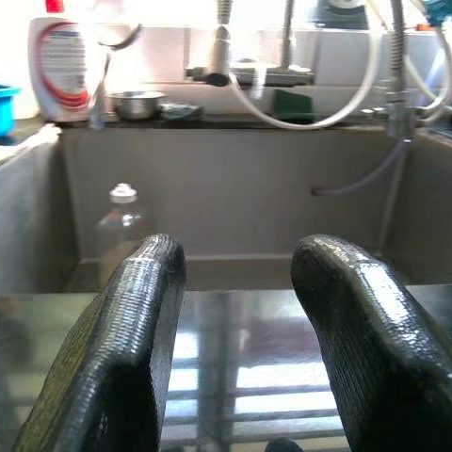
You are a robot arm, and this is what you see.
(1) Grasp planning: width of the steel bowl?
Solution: The true width of the steel bowl is 4.3 cm.
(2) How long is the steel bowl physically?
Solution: The estimate for the length of the steel bowl is 6.5 cm.
